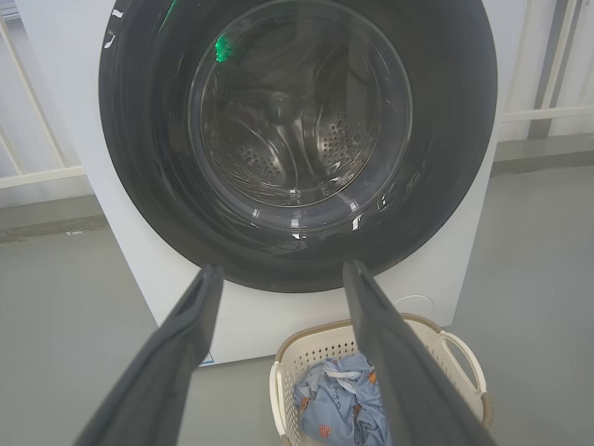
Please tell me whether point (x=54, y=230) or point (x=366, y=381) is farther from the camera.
point (x=54, y=230)

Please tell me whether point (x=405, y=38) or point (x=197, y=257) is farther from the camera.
point (x=197, y=257)

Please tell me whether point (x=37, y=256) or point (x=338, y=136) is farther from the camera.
point (x=37, y=256)

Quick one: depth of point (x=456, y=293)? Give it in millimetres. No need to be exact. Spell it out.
five hundred eighty-five millimetres

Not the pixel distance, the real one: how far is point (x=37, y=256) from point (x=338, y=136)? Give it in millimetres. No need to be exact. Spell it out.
one thousand one hundred thirteen millimetres

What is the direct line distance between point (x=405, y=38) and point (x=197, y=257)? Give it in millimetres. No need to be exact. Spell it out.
three hundred eighty millimetres

